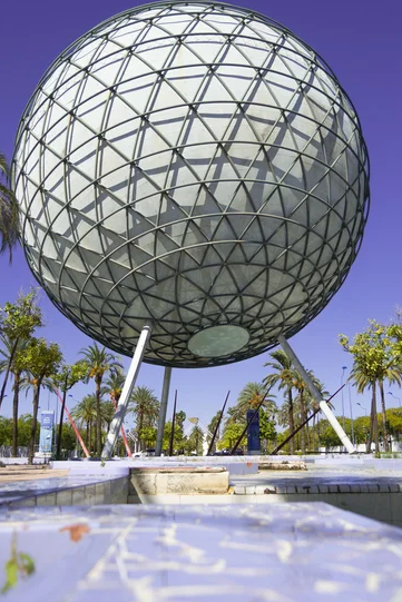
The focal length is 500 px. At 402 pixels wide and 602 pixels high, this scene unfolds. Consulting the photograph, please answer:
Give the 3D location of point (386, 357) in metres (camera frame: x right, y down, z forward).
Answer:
(10.67, 3.27, 28.87)

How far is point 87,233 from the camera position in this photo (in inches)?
768

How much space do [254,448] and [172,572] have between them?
32072 millimetres

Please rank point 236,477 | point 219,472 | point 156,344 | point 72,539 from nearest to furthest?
point 72,539 → point 219,472 → point 236,477 → point 156,344

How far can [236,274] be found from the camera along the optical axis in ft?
67.0

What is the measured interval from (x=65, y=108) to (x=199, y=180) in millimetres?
5979

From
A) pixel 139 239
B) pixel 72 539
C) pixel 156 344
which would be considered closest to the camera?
pixel 72 539

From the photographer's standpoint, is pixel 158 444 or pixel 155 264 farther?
pixel 158 444

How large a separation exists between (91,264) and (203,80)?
808cm

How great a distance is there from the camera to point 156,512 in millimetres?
4355

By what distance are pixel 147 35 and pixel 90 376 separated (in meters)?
32.5

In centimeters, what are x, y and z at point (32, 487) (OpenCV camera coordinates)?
(-263, 292, 778)

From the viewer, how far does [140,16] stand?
2140 cm

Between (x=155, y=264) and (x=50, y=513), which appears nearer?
(x=50, y=513)

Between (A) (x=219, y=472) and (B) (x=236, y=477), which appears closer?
(A) (x=219, y=472)

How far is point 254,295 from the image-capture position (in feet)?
71.3

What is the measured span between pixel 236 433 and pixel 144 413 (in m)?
13.3

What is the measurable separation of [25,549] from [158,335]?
21.0 m

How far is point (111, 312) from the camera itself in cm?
2233

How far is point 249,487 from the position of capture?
1077cm

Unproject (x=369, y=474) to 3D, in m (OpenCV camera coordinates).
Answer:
(5.40, 5.59, 16.07)

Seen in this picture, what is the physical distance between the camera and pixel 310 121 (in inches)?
760

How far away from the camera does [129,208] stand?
61.0 ft
